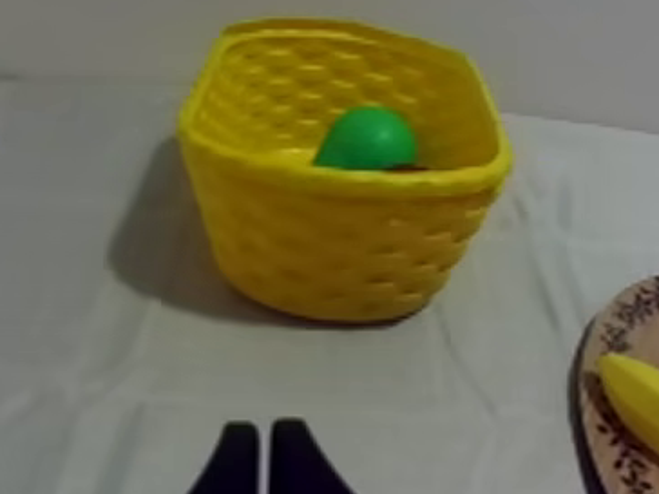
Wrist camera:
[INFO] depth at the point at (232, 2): 0.642 meters
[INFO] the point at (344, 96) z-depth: 0.544 meters
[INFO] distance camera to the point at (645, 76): 0.658 meters
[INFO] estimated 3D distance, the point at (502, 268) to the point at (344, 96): 0.186 meters
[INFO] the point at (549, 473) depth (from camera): 0.324 meters
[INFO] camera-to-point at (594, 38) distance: 0.642 meters
